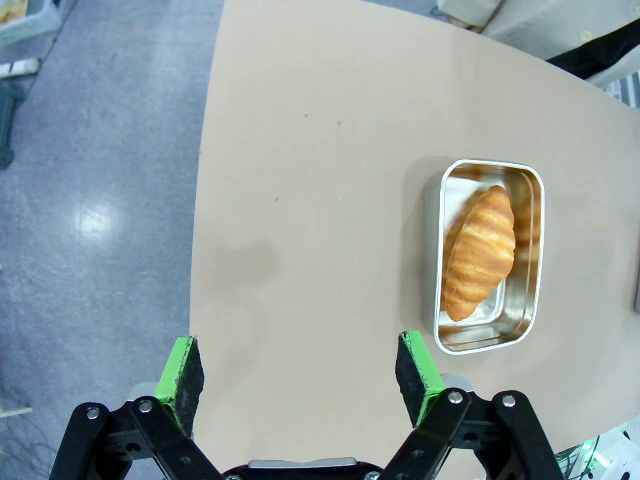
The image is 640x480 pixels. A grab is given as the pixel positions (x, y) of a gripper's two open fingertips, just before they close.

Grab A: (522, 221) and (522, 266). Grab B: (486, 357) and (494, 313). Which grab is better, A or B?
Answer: B

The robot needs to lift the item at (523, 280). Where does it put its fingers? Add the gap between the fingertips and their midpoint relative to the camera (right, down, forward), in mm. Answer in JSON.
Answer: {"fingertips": [[477, 150], [478, 182]], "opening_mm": 34, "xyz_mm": [167, -83, 352]}

